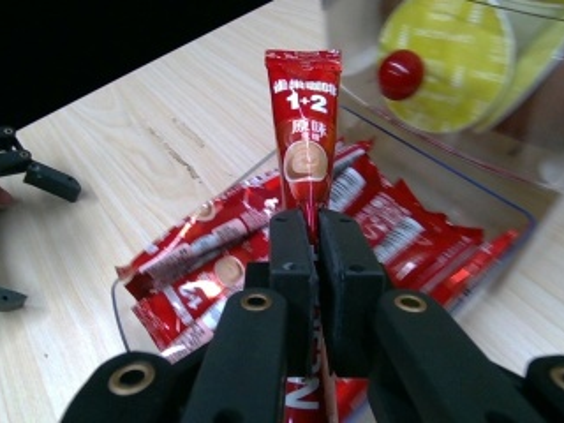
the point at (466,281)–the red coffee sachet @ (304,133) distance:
3.7 in
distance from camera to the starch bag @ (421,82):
can't see any starch bag
